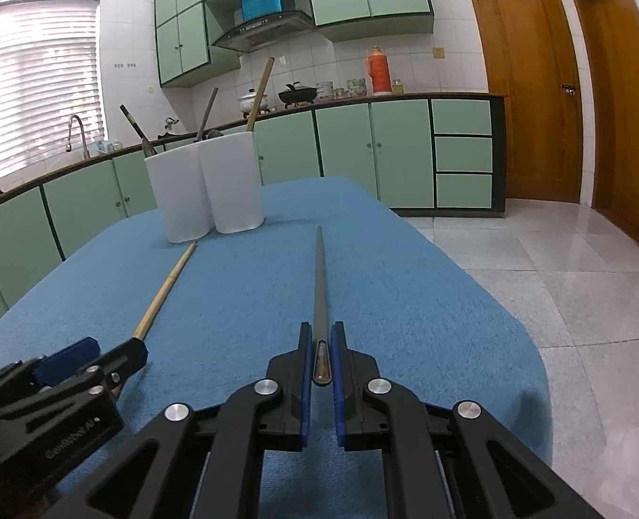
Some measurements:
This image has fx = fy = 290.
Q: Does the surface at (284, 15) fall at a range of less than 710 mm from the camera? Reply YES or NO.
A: NO
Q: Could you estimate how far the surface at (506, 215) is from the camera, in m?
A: 1.616 m
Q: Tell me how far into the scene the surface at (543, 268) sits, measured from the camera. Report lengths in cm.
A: 102.8 cm
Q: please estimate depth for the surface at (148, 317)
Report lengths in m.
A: 0.187 m
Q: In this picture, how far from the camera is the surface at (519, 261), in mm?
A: 1114 mm
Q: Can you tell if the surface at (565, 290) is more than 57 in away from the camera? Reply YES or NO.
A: NO
